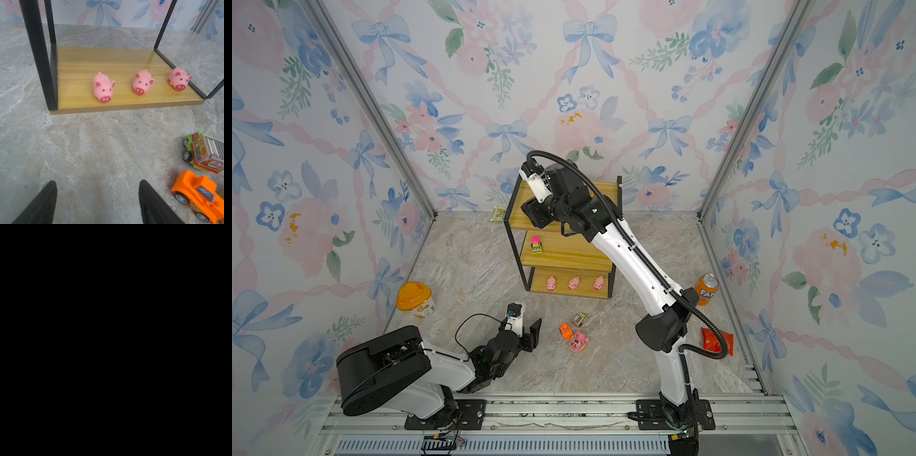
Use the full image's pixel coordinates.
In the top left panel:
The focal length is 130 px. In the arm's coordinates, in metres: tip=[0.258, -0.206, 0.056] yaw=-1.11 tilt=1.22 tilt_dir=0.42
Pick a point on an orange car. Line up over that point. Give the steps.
Orange car: at (199, 195)
Where the gripper would land: (91, 201)
Offset right in the image ≈ 0.105 m
Offset up in the image ≈ 0.002 m
Image right, in the arm's axes = (cos(yaw), sin(yaw)) = (cos(-1.11), sin(-1.11)) = (0.445, -0.896)
Image up, in the arm's axes = (-sin(yaw), cos(yaw)) = (0.896, 0.445)
Move = offset right × image right + offset up × image up = 0.105 × (0.445, -0.896) + 0.002 × (0.896, 0.445) = (0.049, -0.093) m
Goal = tip + move = (0.258, -0.206) + (0.049, -0.093) = (0.307, -0.299) m
Length of the move = √(0.049² + (-0.093)²) = 0.105 m
Lined up before moving (within 0.02 m)? 0.105 ≥ 0.02, so no
